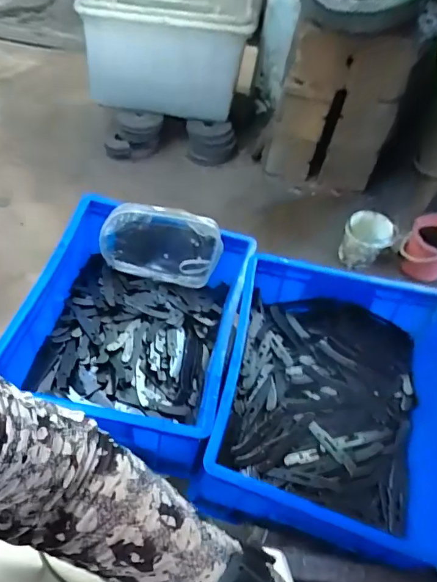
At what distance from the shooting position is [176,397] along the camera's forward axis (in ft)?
2.08

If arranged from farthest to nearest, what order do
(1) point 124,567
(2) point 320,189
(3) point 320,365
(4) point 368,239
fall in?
(2) point 320,189
(4) point 368,239
(3) point 320,365
(1) point 124,567

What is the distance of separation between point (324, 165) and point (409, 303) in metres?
1.51

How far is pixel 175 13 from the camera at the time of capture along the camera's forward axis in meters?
1.98

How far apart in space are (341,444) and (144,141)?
1873mm

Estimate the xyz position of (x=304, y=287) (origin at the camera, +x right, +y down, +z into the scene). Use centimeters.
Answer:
(12.9, 1.1, 78.9)

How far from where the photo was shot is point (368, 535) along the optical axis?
18.67 inches

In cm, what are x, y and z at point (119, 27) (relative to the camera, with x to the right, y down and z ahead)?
(-43.2, -99.2, 206.7)

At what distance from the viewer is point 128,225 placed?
757mm

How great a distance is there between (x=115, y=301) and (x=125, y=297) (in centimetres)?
2.1

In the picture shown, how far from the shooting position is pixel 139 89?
241.7 cm

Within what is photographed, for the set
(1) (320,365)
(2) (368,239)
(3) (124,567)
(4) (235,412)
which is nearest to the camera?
(3) (124,567)

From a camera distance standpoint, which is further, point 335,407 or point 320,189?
point 320,189

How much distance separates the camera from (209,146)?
7.566ft

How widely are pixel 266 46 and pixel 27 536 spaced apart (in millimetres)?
2772

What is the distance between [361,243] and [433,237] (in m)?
0.31

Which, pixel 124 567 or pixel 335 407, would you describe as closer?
pixel 124 567

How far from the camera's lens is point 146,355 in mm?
680

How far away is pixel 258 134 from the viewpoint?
2339mm

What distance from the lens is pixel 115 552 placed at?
0.24 meters

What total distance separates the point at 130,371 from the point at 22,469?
1.416 ft

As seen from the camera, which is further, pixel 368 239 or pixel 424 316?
pixel 368 239

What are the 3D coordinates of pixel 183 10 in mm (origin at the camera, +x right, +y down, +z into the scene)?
(-169, -970, 1960)
